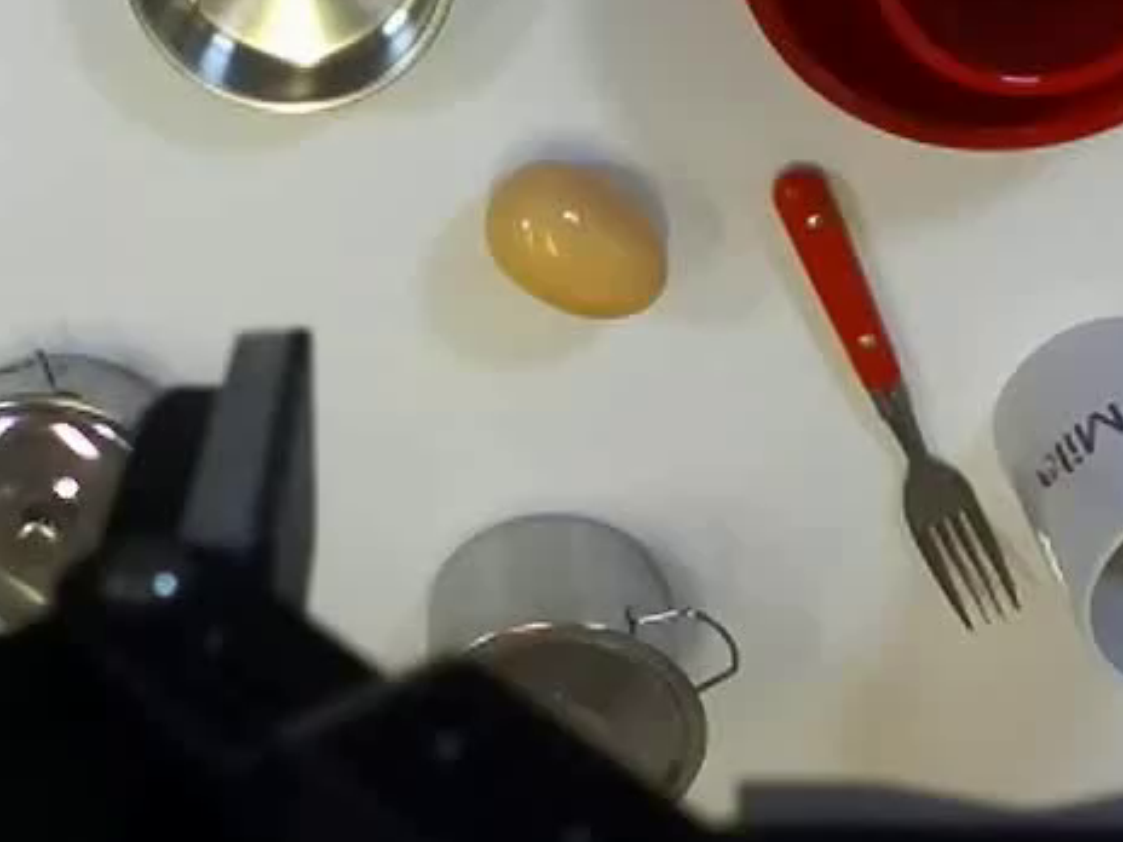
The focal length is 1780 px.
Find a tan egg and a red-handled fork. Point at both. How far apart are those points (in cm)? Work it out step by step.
Tan egg: at (574, 243), depth: about 55.5 cm
Red-handled fork: at (853, 306), depth: about 59.4 cm
Offset in the image plane: about 9.8 cm
Depth offset = 59.4 - 55.5 = 3.9 cm
Distance = sqrt(offset in the image plane^2 + depth offset^2) = sqrt(9.8^2 + 3.9^2) = 10.5 cm
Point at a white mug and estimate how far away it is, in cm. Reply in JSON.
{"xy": [1119, 427], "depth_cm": 56.0}
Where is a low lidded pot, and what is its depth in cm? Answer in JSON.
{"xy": [10, 516], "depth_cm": 61.2}
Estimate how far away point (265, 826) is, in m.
0.098
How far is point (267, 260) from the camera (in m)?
0.609
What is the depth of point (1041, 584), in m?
0.663
